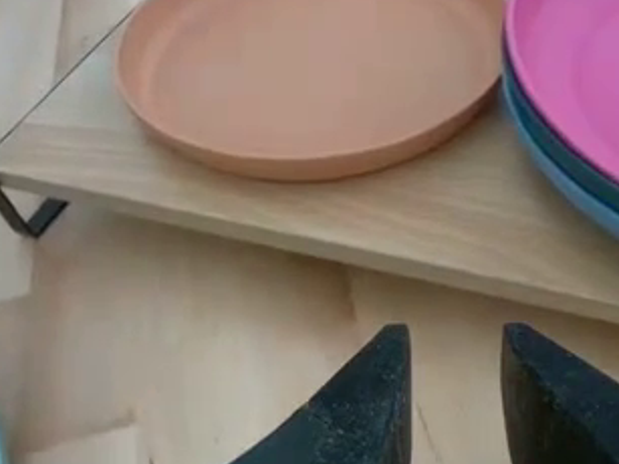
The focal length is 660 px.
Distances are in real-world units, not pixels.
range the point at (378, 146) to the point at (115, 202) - 11.3 cm.
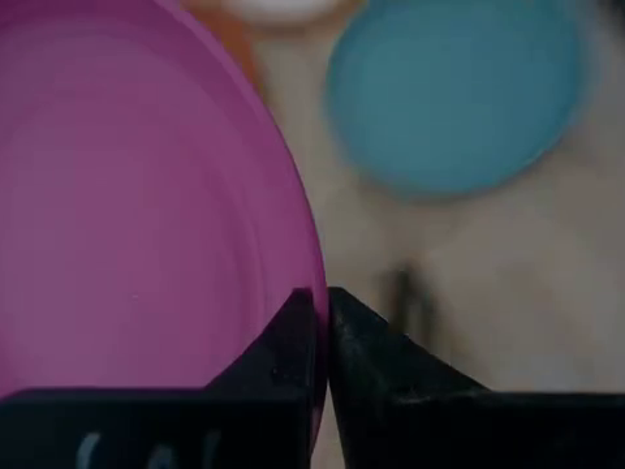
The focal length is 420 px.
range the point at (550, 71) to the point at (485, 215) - 11.6 cm.
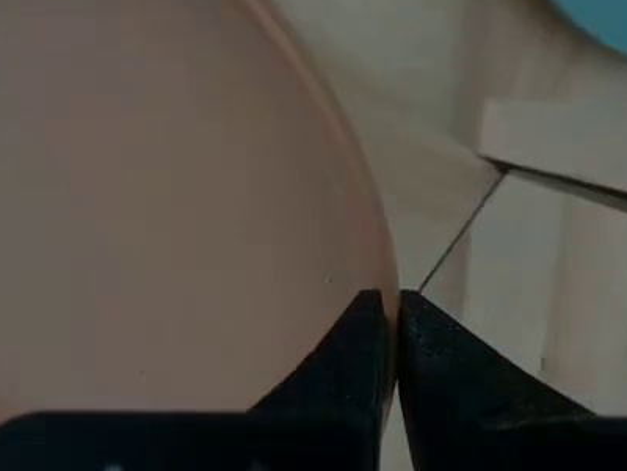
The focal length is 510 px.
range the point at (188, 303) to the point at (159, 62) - 6.1 cm.
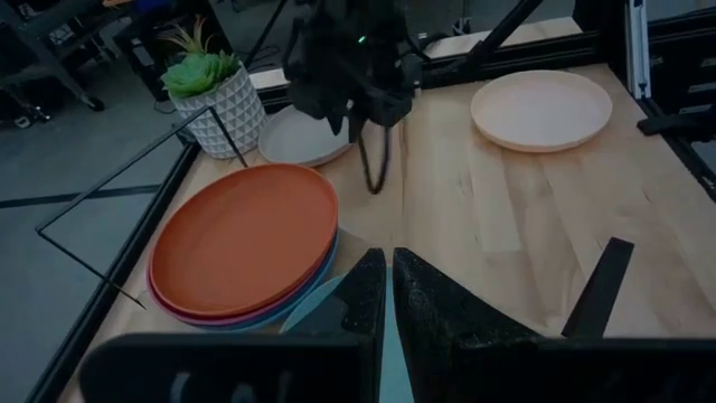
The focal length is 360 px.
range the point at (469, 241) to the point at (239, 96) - 42.4 cm.
